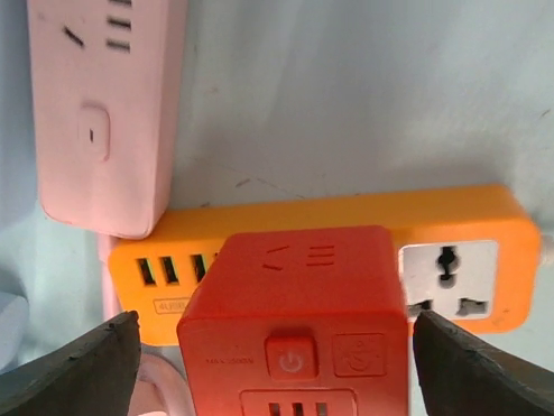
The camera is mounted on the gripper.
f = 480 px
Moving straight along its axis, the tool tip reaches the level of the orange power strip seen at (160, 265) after 3.8 centimetres.
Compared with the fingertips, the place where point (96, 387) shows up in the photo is lower.
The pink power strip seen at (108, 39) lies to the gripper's left.
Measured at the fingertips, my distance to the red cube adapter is 3.1 centimetres.
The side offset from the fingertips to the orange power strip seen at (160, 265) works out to 4.5 centimetres left.
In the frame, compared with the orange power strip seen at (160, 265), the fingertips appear lower.
